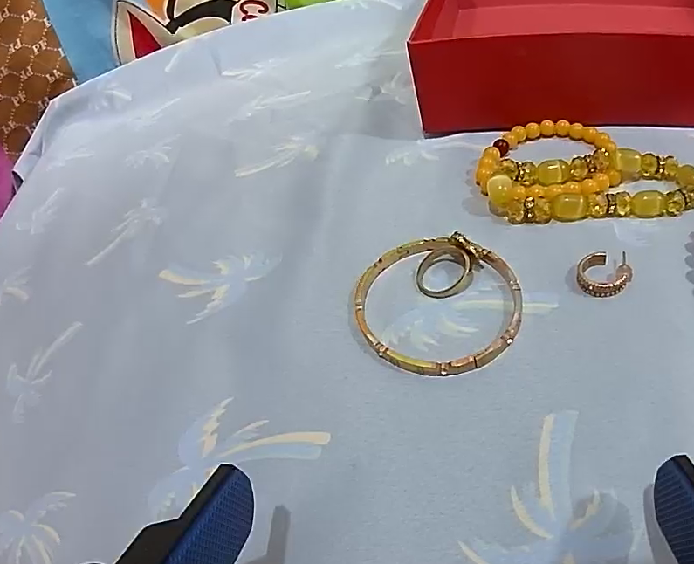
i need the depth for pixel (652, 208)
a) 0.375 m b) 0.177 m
b
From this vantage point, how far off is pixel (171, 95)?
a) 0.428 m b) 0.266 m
a
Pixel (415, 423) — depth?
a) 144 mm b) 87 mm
a
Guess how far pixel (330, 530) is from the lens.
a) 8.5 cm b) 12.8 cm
b
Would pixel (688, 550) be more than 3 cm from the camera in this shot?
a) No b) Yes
b
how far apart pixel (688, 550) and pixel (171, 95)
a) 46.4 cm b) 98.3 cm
a
